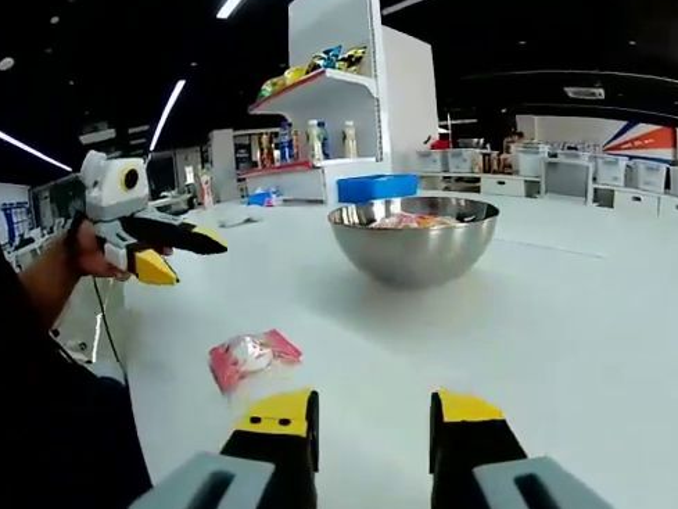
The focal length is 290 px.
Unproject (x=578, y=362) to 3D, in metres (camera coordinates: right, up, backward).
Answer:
(0.183, -0.087, -0.159)

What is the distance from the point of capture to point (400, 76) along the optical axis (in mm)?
2761

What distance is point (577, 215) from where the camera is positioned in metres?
0.602

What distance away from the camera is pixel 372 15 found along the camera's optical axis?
104.2 centimetres

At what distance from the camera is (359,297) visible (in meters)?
0.333

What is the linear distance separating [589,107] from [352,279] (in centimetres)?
764.3

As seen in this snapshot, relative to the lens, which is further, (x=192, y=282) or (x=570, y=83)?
(x=570, y=83)

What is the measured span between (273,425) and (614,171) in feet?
8.031

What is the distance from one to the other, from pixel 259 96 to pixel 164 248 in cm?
140.2

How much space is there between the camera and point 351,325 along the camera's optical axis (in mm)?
276

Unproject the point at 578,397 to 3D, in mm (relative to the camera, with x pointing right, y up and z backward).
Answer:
(158, -99, -129)

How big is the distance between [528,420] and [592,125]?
8068 mm

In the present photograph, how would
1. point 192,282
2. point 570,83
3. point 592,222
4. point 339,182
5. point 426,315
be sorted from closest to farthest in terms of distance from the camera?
point 426,315, point 192,282, point 592,222, point 339,182, point 570,83

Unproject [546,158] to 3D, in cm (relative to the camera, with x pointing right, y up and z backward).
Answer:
(156.2, 74.1, -172.9)

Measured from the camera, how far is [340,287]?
1.201 ft

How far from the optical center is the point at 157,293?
40.6cm

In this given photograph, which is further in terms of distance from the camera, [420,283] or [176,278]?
[420,283]

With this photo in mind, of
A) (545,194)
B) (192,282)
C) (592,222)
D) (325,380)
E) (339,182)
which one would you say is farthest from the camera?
(545,194)

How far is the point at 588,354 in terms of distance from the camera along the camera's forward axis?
0.533ft

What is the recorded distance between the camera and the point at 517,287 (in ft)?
0.972

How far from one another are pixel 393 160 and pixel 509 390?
293.6 centimetres

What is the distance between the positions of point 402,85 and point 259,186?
7.605 ft
